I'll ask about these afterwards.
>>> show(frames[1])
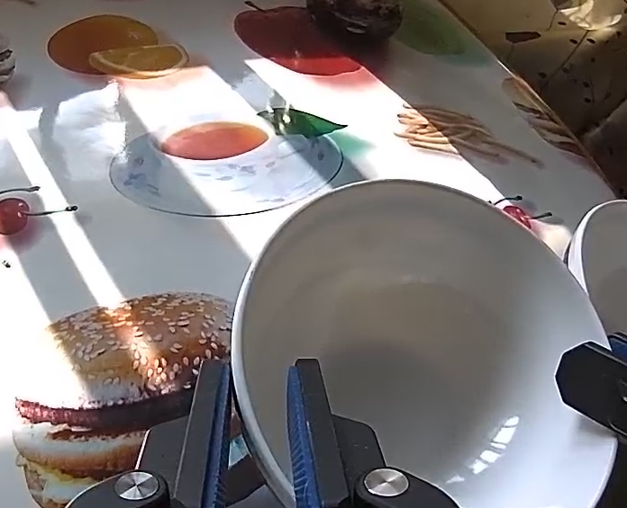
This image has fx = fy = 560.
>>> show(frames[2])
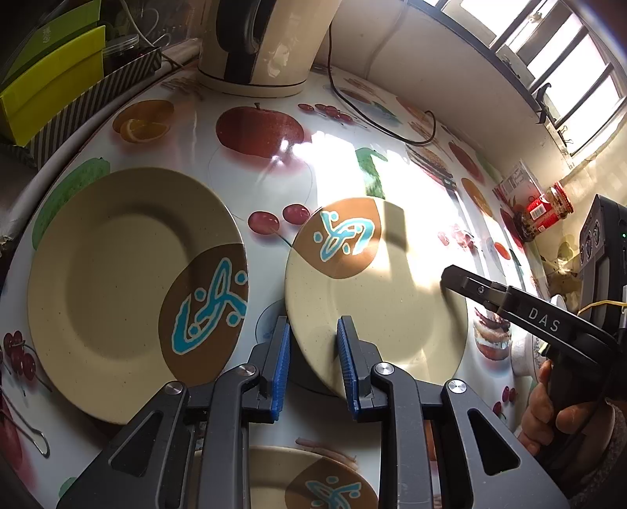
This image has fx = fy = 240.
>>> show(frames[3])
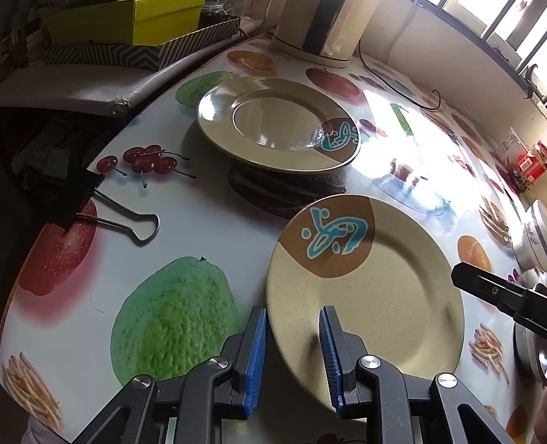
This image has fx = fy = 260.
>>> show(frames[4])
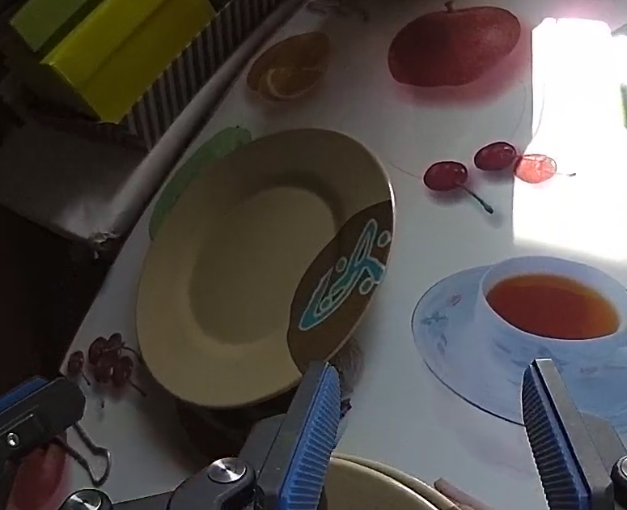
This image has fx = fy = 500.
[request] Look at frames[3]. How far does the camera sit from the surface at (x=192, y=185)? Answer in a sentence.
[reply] From the lens, the surface at (x=192, y=185) is about 6.9 inches away.
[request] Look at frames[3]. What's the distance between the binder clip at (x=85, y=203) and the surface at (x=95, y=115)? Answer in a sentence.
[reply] From the binder clip at (x=85, y=203) to the surface at (x=95, y=115) it is 6.0 inches.
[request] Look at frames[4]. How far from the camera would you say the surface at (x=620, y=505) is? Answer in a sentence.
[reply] The distance from the camera to the surface at (x=620, y=505) is 2.3 inches.
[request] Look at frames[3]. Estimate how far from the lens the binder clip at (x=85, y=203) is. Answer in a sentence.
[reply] The binder clip at (x=85, y=203) is at a depth of 5.9 inches.
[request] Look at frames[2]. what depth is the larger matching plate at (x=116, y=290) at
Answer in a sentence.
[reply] The distance between the lens and the larger matching plate at (x=116, y=290) is 3.9 inches.
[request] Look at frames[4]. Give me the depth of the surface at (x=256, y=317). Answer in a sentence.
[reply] The surface at (x=256, y=317) sits 8.9 inches from the camera.
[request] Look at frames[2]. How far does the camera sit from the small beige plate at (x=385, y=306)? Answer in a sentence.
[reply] The depth of the small beige plate at (x=385, y=306) is 5.9 inches.
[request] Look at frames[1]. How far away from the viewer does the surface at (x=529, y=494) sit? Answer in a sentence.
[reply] The image puts the surface at (x=529, y=494) at a depth of 5.6 inches.
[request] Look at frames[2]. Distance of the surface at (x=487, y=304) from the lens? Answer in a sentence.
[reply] Looking through the camera, the surface at (x=487, y=304) is about 5.3 inches away.
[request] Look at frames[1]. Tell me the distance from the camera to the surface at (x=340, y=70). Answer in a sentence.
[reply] The image puts the surface at (x=340, y=70) at a depth of 12.6 inches.
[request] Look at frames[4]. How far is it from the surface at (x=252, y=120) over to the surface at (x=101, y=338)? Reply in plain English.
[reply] Straight-line distance, the surface at (x=252, y=120) to the surface at (x=101, y=338): 6.7 inches.
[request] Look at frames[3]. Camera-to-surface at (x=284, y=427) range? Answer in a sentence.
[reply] The range from the camera to the surface at (x=284, y=427) is 4.1 inches.
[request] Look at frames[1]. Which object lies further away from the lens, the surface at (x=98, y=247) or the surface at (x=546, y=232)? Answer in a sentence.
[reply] Comparing the surface at (x=546, y=232) and the surface at (x=98, y=247), the more distant object is the surface at (x=546, y=232).
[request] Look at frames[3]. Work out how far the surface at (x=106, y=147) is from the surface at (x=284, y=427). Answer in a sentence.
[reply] The real-world distance between the surface at (x=106, y=147) and the surface at (x=284, y=427) is approximately 9.6 inches.
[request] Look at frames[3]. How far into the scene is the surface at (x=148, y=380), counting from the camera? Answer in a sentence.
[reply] The z-distance from the camera to the surface at (x=148, y=380) is 2.5 inches.
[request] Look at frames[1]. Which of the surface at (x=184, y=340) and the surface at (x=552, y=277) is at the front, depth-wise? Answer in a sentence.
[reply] Of the surface at (x=552, y=277) and the surface at (x=184, y=340), the one nearer the lens is the surface at (x=552, y=277).
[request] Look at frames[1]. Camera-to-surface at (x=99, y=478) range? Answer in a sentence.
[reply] The surface at (x=99, y=478) lies at roughly 6.2 inches from the camera.
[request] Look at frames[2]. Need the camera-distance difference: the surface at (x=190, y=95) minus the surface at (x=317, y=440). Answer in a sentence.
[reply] Depth-wise, the surface at (x=190, y=95) exceeds the surface at (x=317, y=440) by 3.0 inches.
